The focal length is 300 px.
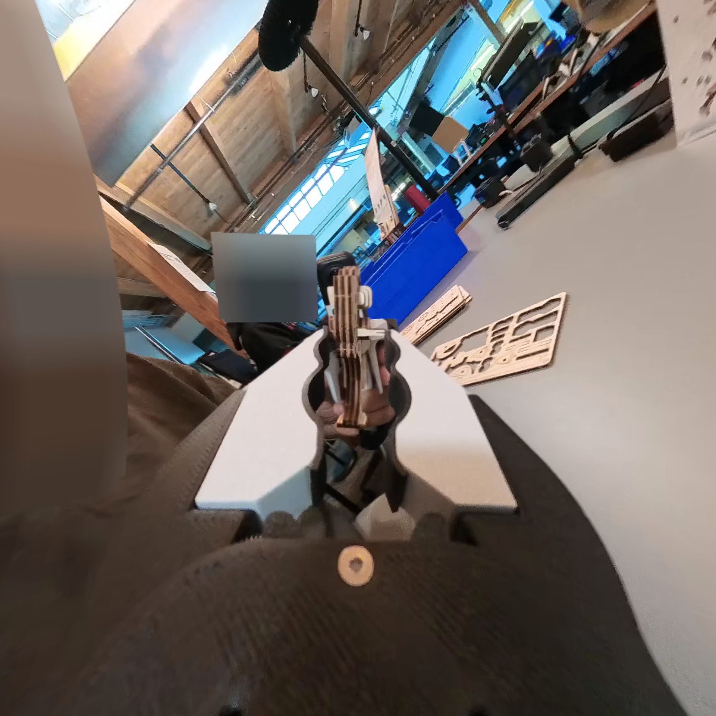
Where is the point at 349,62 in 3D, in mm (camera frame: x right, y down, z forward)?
(-134, -4710, 4781)

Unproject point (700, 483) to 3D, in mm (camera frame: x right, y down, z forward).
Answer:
(133, 49, 117)

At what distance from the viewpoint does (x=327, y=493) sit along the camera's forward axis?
1.06m

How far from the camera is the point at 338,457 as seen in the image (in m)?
2.15

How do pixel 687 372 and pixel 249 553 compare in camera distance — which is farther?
pixel 687 372

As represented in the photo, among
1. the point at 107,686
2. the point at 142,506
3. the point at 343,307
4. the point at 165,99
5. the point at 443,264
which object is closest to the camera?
the point at 107,686

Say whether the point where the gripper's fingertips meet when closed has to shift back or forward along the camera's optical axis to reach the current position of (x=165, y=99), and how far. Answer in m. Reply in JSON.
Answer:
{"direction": "forward", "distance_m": 1.862}

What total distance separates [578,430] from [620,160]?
1.358 feet

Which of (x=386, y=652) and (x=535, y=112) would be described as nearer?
(x=386, y=652)

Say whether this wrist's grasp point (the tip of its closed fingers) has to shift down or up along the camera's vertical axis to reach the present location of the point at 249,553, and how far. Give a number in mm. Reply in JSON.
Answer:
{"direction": "down", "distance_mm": 48}

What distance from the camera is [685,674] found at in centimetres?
9.0

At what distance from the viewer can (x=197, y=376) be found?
0.41 meters

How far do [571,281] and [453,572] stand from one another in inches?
12.25

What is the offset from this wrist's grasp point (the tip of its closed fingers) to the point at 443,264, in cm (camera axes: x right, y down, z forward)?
(18.3, -18.5, 49.0)

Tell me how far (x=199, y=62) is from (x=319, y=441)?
3.00m

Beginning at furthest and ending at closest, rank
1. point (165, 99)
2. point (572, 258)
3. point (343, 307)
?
point (165, 99)
point (572, 258)
point (343, 307)

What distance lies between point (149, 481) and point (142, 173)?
4509 mm

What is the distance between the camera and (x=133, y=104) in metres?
1.92

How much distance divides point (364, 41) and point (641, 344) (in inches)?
271.81

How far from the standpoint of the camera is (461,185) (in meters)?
2.84

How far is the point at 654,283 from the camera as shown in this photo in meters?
0.20

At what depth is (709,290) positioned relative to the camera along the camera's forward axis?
169 millimetres

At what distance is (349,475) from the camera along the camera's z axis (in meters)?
1.94

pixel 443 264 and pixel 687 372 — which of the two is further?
pixel 443 264

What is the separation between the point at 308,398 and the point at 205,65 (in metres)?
3.02

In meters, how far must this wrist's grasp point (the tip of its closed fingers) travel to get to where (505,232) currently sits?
0.52

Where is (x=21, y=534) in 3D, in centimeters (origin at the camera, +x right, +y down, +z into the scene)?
(-19.9, 10.4, 17.8)
